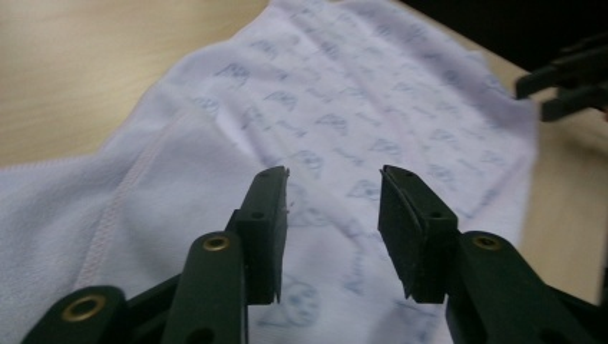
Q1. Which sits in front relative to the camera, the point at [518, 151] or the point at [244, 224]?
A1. point at [244, 224]

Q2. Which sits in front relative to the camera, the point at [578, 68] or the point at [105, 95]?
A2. point at [105, 95]

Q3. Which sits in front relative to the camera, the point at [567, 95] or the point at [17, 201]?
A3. point at [17, 201]

